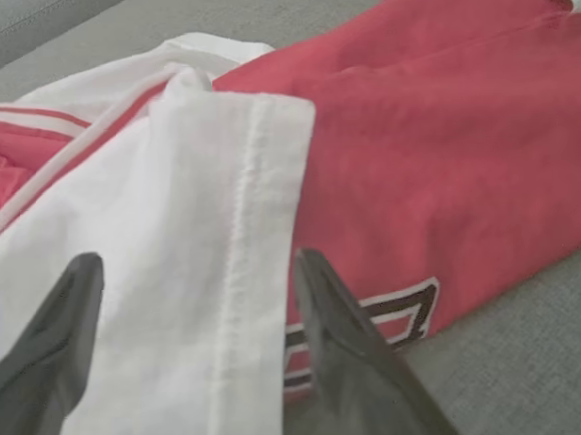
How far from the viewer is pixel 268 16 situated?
306 mm

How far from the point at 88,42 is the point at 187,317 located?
0.932 feet

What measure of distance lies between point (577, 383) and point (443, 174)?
0.07 meters

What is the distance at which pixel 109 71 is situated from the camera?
21.7cm

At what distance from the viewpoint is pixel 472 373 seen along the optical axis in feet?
0.53

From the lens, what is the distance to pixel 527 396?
0.16 meters

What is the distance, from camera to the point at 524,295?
0.582ft

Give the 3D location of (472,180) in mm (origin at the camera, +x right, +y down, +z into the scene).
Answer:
(61, -13, 181)

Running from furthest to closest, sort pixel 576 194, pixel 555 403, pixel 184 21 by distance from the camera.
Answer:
pixel 184 21 → pixel 576 194 → pixel 555 403

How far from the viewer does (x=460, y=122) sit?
18.6 centimetres

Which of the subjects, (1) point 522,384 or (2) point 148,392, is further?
(1) point 522,384

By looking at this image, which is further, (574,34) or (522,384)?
(574,34)

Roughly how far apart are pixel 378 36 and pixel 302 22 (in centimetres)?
8.7

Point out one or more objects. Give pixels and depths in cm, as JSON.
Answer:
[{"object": "sleeve", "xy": [157, 173], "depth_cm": 13.0}]

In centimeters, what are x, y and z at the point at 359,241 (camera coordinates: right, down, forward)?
(2.0, 0.7, 15.6)

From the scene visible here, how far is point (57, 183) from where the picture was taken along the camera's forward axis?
13.7cm

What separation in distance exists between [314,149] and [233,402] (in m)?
0.09

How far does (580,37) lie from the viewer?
24.3cm
